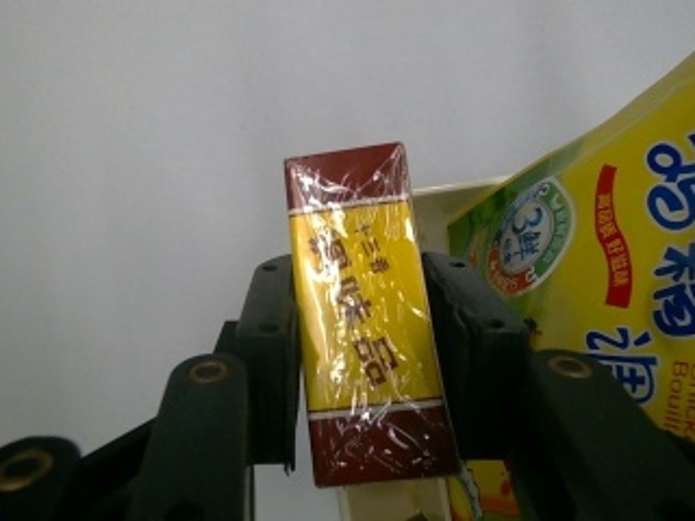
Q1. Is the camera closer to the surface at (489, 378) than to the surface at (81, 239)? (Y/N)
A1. Y

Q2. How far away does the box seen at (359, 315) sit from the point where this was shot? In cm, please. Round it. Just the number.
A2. 9

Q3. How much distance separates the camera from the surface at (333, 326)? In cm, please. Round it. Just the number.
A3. 9

